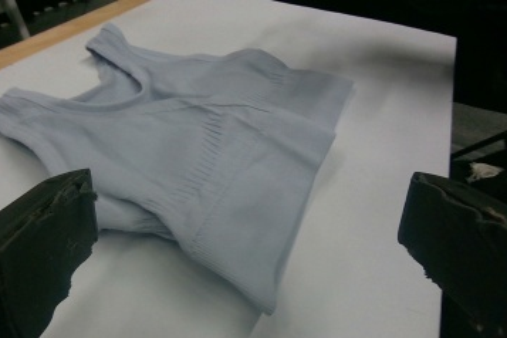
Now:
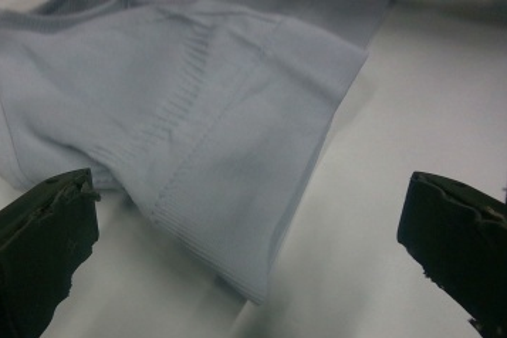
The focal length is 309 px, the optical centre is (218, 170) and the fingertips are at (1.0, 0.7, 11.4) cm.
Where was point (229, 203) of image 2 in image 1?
[244, 240]
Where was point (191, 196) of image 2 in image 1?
[218, 235]
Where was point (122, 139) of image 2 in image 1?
[164, 195]
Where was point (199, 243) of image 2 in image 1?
[226, 267]
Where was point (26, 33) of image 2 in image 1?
[82, 117]
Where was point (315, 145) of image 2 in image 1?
[303, 200]
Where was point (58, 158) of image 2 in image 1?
[116, 208]
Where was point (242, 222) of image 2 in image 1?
[254, 254]
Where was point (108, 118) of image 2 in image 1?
[151, 180]
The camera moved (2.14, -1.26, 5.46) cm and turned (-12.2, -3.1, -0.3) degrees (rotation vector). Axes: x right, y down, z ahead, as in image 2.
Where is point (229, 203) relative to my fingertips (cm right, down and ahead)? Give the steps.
Same point in image 1: (244, 240)
Lens distortion: small
With the camera's turn undone = (244, 240) rotated by (12.2, 3.1, 0.3) degrees = (260, 173)
Parallax in x = 260 - 229 = 31 px
Pixels from centre = 260 - 218 = 42 px
Depth = (focal length * move right - pixels from centre * move ahead) / parallax = (309 * 2.14 - 42 * 5.46) / 31 = (661.26 - 229.32) / 31 = 431.94 / 31 = 13.9 cm
Right of the camera = (x - centre x) * depth / focal length = (229 - 218) * 13.9 / 309 = 0.5 cm
Down from the camera = (y - centre y) * depth / focal length = (203 - 170) * 13.9 / 309 = 1.5 cm
Offset = (right, down, depth) - fingertips = (0.5, 1.5, 13.9) - (1.0, 0.7, 11.4) = (-0.5, 0.8, 2.5) cm
Between the fingers? no
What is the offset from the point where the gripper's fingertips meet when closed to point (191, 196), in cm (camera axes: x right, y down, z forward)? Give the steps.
Same point in image 1: (218, 235)
Lens distortion: small
With the camera's turn undone = (218, 235) rotated by (12.2, 3.1, 0.3) degrees = (234, 168)
Parallax in x = 234 - 191 = 43 px
Pixels from centre = 234 - 218 = 16 px
Depth = (focal length * move right - pixels from centre * move ahead) / parallax = (309 * 2.14 - 16 * 5.46) / 43 = (661.26 - 87.36) / 43 = 573.9 / 43 = 13.3 cm
Right of the camera = (x - centre x) * depth / focal length = (191 - 218) * 13.3 / 309 = -1.2 cm
Down from the camera = (y - centre y) * depth / focal length = (196 - 170) * 13.3 / 309 = 1.1 cm
Offset = (right, down, depth) - fingertips = (-1.2, 1.1, 13.3) - (1.0, 0.7, 11.4) = (-2.2, 0.4, 1.9) cm
Between the fingers? no
